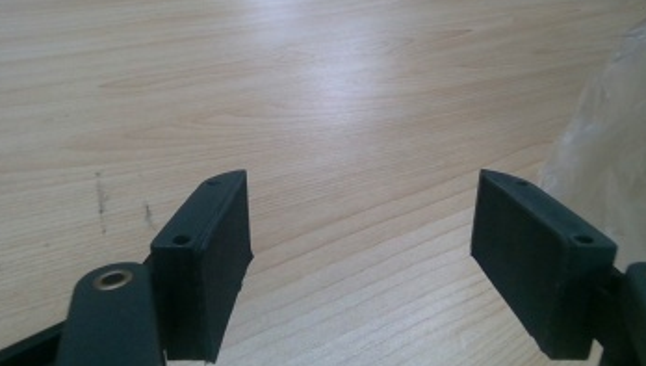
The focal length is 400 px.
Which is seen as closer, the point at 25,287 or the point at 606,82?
the point at 25,287

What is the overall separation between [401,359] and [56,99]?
0.252 metres

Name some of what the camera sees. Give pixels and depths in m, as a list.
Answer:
- liner (643, 140): 0.168 m

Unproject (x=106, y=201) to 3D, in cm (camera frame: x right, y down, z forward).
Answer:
(-11.1, 0.9, 20.6)

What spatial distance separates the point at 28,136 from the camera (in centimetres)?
22.8

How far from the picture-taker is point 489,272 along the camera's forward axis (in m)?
0.096

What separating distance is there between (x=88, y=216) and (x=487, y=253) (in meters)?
0.186

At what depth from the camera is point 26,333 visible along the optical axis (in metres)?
0.161

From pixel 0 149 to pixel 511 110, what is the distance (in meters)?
0.334

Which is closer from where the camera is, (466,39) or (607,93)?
(607,93)

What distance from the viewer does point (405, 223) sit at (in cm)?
22.0

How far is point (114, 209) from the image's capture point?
20.4 centimetres

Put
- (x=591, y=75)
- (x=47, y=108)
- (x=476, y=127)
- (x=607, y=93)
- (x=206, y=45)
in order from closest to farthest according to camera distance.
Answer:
1. (x=607, y=93)
2. (x=47, y=108)
3. (x=476, y=127)
4. (x=206, y=45)
5. (x=591, y=75)

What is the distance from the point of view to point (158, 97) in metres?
0.265

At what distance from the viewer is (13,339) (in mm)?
159

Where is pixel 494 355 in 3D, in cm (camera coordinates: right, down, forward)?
(7.5, 7.6, 17.7)

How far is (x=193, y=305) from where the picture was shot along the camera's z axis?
70 mm

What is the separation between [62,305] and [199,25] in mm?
245
